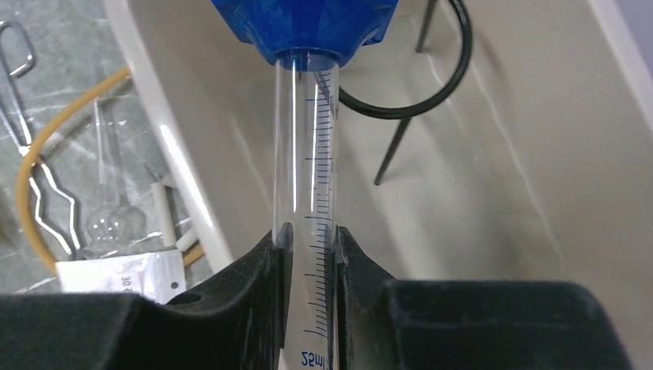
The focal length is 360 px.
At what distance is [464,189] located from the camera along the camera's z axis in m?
0.30

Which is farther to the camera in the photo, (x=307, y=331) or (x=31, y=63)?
(x=31, y=63)

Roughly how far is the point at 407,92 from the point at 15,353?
30.6 centimetres

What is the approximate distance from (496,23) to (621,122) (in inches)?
3.88

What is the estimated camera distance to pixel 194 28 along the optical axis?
204mm

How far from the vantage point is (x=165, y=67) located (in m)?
0.17

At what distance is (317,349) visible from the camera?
109mm

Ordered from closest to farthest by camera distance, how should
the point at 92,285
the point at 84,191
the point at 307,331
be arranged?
the point at 307,331 < the point at 92,285 < the point at 84,191

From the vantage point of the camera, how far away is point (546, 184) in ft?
0.80

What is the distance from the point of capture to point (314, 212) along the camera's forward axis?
0.11 meters

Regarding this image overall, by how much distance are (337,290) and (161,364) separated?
0.07 m

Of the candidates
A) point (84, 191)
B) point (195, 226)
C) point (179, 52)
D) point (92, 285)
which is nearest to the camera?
point (195, 226)

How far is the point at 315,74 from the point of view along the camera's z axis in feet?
0.34

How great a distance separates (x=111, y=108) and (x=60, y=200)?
9.1 cm

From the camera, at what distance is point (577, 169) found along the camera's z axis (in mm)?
211

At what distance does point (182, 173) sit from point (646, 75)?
0.21 metres

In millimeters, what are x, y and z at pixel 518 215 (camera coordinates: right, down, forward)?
(157, 25, 289)

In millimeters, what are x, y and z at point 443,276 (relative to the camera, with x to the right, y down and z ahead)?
(97, 77, 295)

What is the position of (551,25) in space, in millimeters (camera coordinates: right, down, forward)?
(119, -84, 186)

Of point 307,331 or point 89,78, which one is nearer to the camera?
point 307,331

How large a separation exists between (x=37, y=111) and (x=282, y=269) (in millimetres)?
323

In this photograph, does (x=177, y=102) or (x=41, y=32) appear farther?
(x=41, y=32)

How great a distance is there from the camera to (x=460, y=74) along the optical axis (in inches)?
7.13
